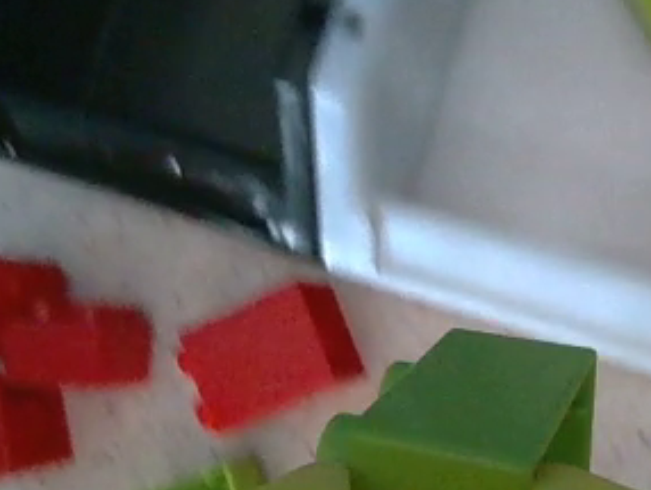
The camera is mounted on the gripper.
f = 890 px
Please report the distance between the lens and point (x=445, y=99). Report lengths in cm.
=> 26.9 cm
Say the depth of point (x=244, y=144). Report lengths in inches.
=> 11.4 in
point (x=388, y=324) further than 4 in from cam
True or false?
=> True
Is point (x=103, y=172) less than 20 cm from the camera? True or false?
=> False
